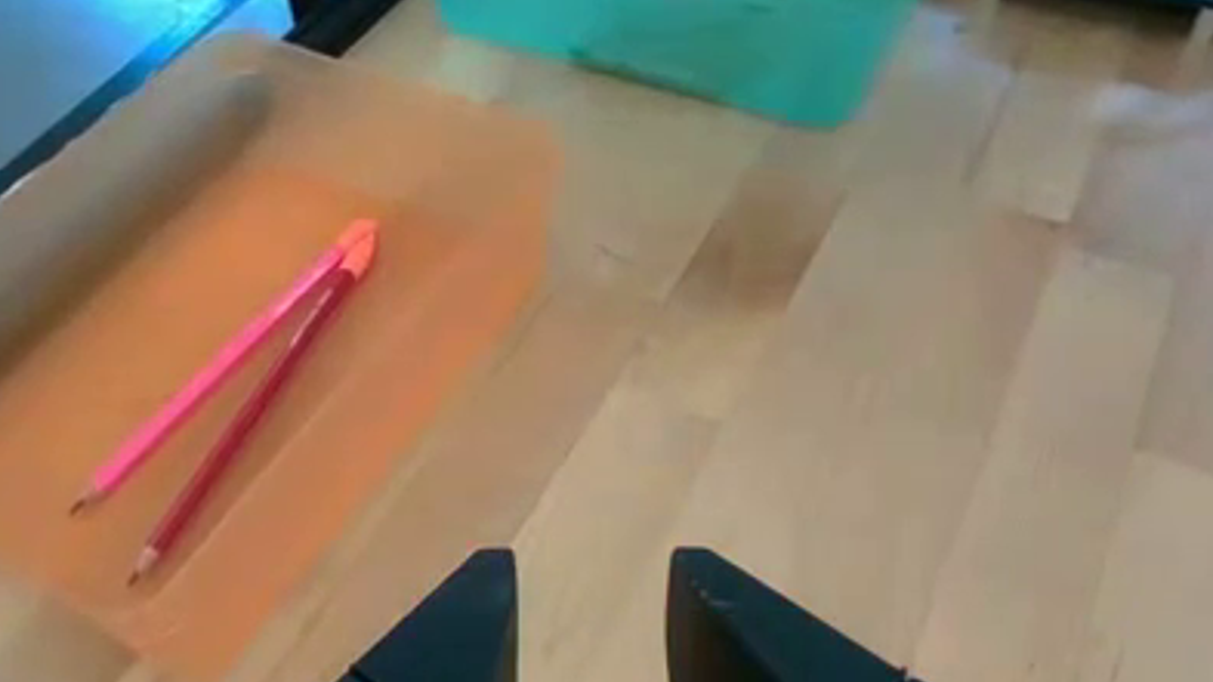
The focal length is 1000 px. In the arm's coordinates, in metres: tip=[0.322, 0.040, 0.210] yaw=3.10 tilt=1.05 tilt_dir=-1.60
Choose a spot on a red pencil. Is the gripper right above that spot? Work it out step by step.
Red pencil: pixel (337, 288)
Spot straight below the gripper: below the image
Gap right in the image ~ -0.089 m
Gap up in the image ~ 0.283 m
Image right, in the arm's axes = (cos(yaw), sin(yaw)) = (cos(3.10), sin(3.10)) = (-0.999, 0.042)
Image up, in the arm's axes = (-sin(yaw), cos(yaw)) = (-0.042, -0.999)
Move = gap right * image right + gap up * image up = -0.089 * (-0.999, 0.042) + 0.283 * (-0.042, -0.999) = (0.077, -0.286) m
Goal = tip + move = (0.322, 0.040) + (0.077, -0.286) = (0.399, -0.246) m
Distance to move = sqrt(0.077**2 + (-0.286)**2) = 0.296 m
Lined up (within 0.02 m)? 0.296 >= 0.02, so no
